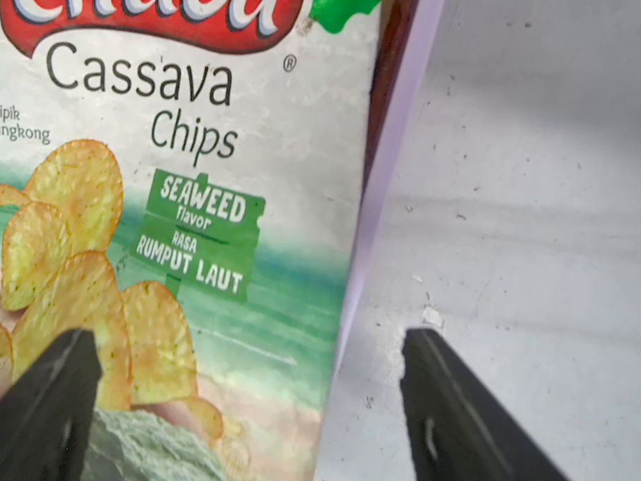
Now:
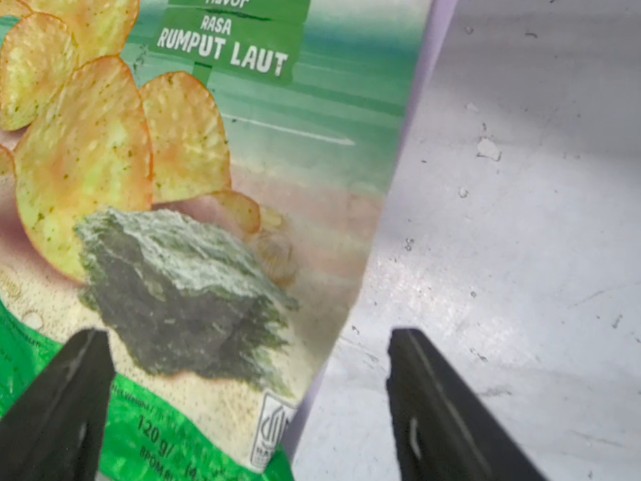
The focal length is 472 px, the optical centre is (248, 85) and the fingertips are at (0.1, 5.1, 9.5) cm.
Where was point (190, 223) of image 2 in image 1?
[164, 425]
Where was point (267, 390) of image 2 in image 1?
out of view
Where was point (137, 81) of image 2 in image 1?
[119, 285]
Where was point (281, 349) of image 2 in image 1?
out of view
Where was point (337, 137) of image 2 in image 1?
[283, 356]
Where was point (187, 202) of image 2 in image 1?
[160, 405]
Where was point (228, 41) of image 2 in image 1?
[194, 258]
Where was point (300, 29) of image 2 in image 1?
[252, 254]
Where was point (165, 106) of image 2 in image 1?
[142, 312]
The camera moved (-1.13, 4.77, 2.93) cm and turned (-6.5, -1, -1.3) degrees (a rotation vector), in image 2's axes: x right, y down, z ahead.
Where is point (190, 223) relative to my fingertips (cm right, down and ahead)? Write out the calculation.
In image 1: (164, 425)
Lens distortion: small, but non-square pixels can throw off triangulation
Depth by eye: about 14.1 cm
Right of the camera: about -1.7 cm
Down from the camera: about 3.8 cm
Offset = (right, down, depth) - fingertips = (-1.7, 3.8, 14.1) - (0.1, 5.1, 9.5) = (-1.8, -1.3, 4.6) cm
Between the fingers? no
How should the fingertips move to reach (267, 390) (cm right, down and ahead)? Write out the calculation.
In image 1: out of view, so can't triangulate
Depth by eye: about 12.7 cm
Right of the camera: about 0.5 cm
Down from the camera: about 7.6 cm
Offset = (right, down, depth) - fingertips = (0.5, 7.6, 12.7) - (0.1, 5.1, 9.5) = (0.4, 2.5, 3.2) cm
Between the fingers? no
